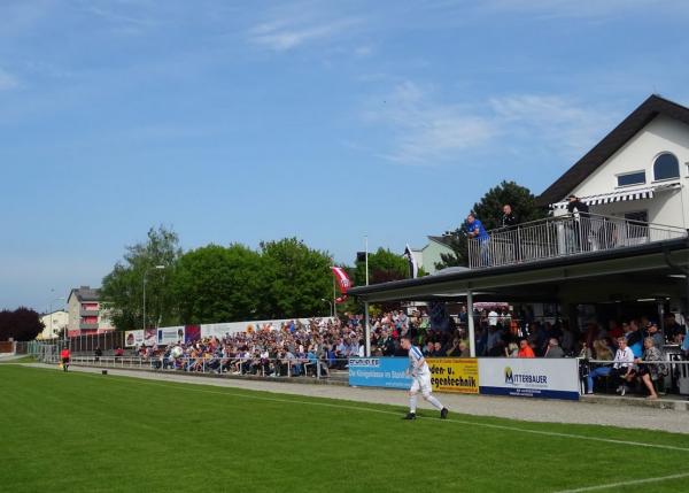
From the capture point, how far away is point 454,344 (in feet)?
83.9

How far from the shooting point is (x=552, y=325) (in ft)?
77.9

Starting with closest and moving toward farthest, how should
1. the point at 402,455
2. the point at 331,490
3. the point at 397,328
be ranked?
the point at 331,490 < the point at 402,455 < the point at 397,328

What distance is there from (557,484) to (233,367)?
31961 mm

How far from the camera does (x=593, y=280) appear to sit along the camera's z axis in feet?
79.9

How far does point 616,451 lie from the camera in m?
11.0

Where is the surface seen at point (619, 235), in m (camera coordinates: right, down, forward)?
(8.45, -0.35, 22.78)

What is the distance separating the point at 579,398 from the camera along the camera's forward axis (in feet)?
62.2

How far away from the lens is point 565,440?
12125 mm

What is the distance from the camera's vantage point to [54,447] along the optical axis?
12.7m

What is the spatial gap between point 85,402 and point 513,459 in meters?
15.6

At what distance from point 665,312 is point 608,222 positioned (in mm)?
5849

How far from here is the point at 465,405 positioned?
19.3 meters

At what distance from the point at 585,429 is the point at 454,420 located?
3035 mm

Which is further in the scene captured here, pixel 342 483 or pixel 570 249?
pixel 570 249

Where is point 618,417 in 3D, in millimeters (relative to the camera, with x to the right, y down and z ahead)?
(5661, 3536, 15320)

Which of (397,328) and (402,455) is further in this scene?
(397,328)

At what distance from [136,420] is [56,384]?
1759 cm

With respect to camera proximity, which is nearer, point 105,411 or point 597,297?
point 105,411

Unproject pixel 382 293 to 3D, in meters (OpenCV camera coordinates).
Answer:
(1.51, 1.84, 29.00)

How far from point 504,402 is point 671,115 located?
44.8 ft

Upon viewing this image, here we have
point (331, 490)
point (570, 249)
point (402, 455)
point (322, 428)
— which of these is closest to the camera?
point (331, 490)

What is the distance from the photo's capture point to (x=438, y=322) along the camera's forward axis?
29766 mm
